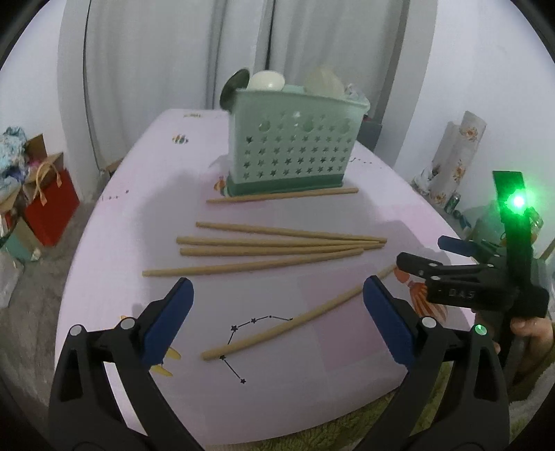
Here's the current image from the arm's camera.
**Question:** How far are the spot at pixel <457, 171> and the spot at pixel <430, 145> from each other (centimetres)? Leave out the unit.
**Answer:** 30.6

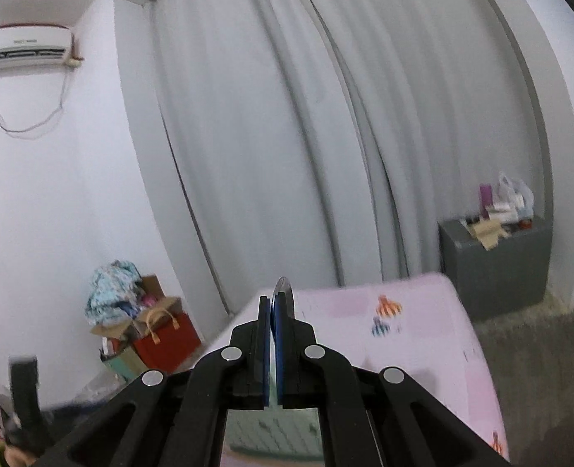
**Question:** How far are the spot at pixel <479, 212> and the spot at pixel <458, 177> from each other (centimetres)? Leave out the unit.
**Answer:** 20.9

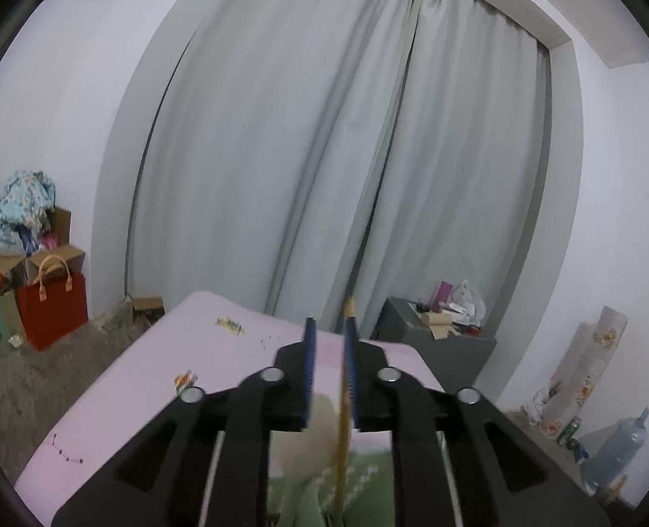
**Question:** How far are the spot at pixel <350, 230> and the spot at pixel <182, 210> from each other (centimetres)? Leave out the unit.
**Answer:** 69.3

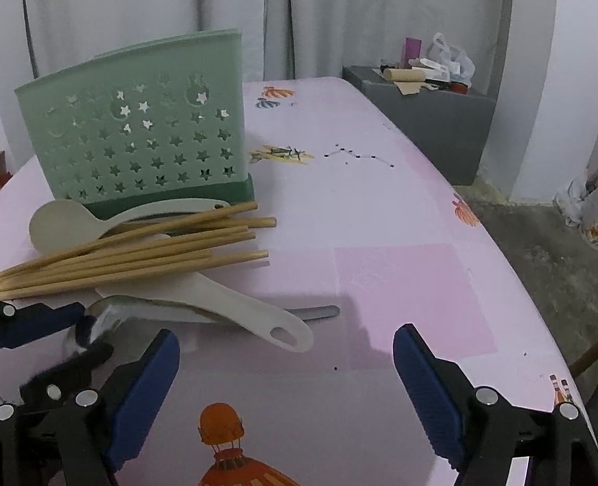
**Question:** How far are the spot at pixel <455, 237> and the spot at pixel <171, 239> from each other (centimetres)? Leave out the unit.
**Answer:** 21.6

